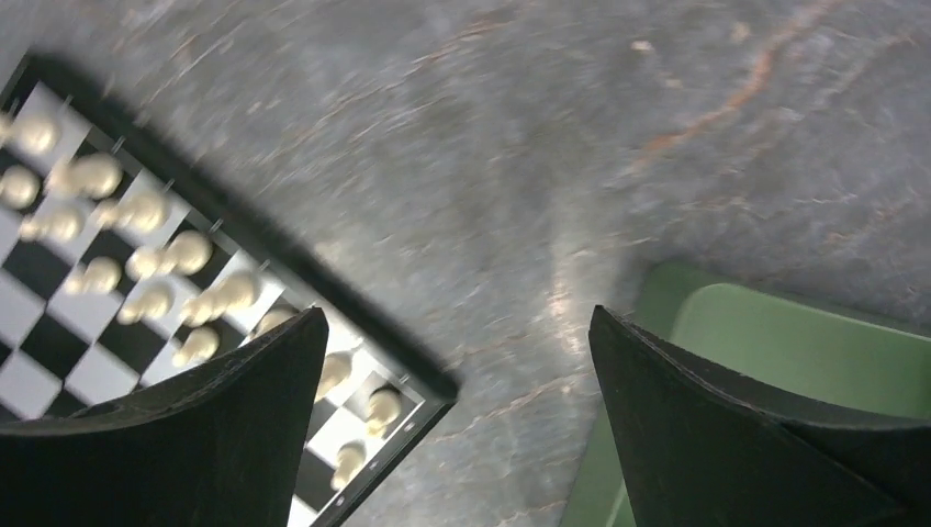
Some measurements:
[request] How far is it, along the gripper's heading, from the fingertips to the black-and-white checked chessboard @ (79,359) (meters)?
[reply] 0.05m.
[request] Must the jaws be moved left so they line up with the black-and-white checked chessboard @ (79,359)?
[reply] Yes.
